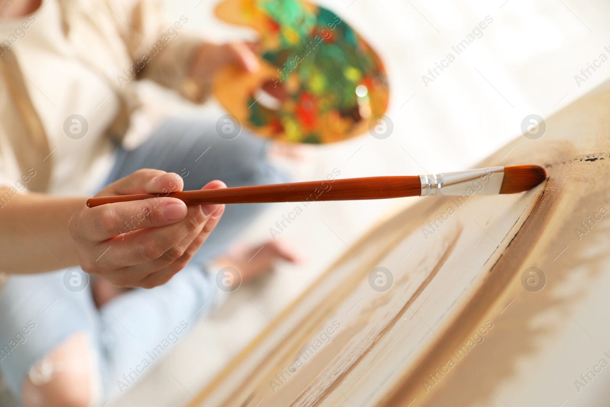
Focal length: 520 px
Taking 150 mm as the threshold, is the brush bristles @ 521,178 beyond it from the camera? Answer: yes
what is distance of the metal ferrule @ 463,182 to the camera Answer: 296 mm
Distance of the spot at 13,237 from the lens? Answer: 376 mm
The spot at 565,187: more than 600 mm from the lens or not? Answer: no
For my depth test, please say which of the spot at 608,285 and the spot at 115,211 is the farther object. Answer: the spot at 115,211
How far is the metal ferrule @ 463,182 away from the brush bristles @ 521,178? Answer: 34 mm
